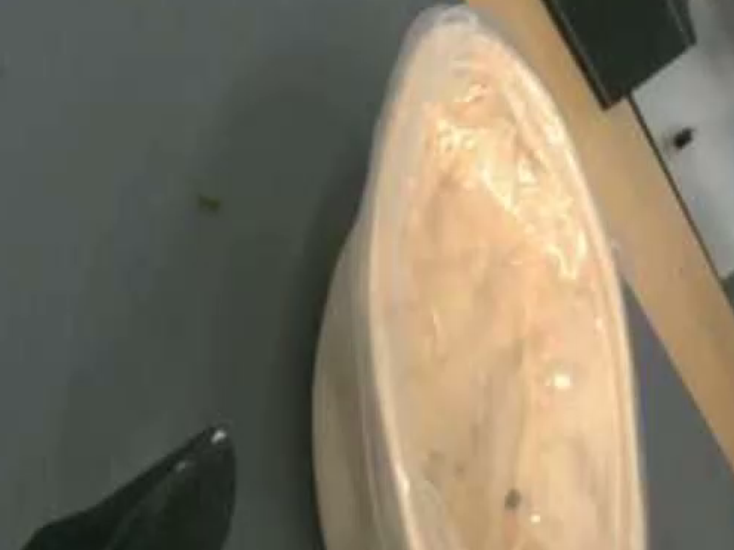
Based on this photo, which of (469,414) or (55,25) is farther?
(469,414)

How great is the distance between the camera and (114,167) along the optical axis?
0.699 ft

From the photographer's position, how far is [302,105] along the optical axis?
291mm

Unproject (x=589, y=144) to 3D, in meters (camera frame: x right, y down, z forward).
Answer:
(0.180, -0.079, 0.573)

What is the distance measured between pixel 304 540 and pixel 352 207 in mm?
112

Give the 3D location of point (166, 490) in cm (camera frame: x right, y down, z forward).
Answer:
(-2.6, 2.1, 9.8)

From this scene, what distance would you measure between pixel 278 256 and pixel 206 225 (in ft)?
0.09

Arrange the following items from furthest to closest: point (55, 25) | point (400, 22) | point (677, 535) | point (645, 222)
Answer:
point (645, 222)
point (677, 535)
point (400, 22)
point (55, 25)

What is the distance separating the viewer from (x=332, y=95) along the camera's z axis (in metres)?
0.31

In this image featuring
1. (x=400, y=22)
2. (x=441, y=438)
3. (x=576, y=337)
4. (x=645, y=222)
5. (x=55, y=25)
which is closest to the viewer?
(x=55, y=25)

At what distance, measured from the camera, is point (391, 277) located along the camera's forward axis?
0.18 metres

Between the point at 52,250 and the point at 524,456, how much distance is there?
16.5 cm

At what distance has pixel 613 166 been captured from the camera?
608mm

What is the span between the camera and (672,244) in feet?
2.25

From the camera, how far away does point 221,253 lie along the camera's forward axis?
231 millimetres

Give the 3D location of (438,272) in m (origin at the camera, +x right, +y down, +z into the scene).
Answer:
(0.028, 0.000, 0.275)

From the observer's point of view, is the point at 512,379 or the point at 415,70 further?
the point at 512,379

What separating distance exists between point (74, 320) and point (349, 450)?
0.251 ft

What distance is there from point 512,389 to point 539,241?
0.173 feet

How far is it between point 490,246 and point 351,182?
0.06 meters

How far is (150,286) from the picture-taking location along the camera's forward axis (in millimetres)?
208

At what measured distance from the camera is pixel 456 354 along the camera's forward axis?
269mm

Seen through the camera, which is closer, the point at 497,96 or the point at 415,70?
the point at 415,70
